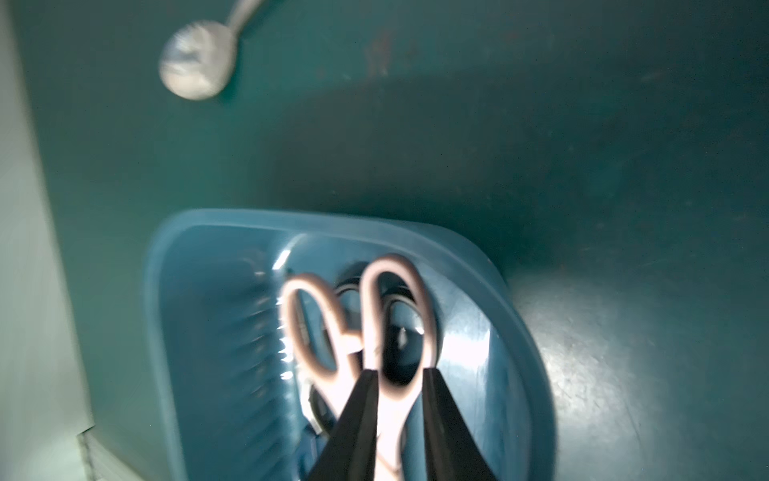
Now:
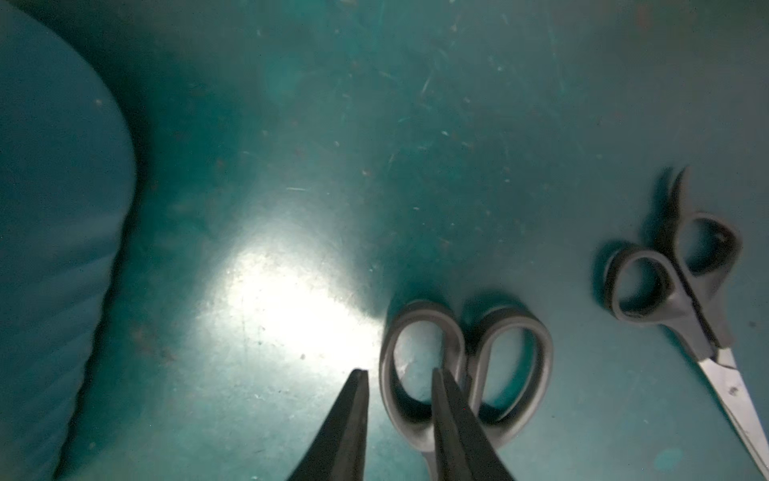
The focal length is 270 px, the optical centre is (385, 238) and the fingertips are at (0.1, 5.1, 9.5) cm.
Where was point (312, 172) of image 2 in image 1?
[666, 241]
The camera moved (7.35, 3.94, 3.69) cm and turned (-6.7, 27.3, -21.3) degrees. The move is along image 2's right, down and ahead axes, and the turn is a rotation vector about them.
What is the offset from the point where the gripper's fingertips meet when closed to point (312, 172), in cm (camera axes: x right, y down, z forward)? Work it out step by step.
In image 1: (666, 241)
Lens distortion: small
With the camera's turn undone = (666, 241) rotated by (6.7, -27.3, 21.3) degrees = (469, 267)
Shift in x = 469 − 312 = 157 px
Pixels from centre = 469 − 385 = 84 px
Depth = (focal length × move right − pixels from centre × move ahead) / shift = (270 × 7.35 − 84 × 3.69) / 157 = (1984.5 − 309.96) / 157 = 1674.54 / 157 = 10.7 cm
Right of the camera ≈ -2.9 cm
Down from the camera ≈ -2.4 cm
From the fingertips = (right, down, depth) − fingertips = (-2.9, -2.4, 10.7) − (0.1, 5.1, 9.5) = (-3.0, -7.5, 1.2) cm
Would closing now pinch that exact spot? no
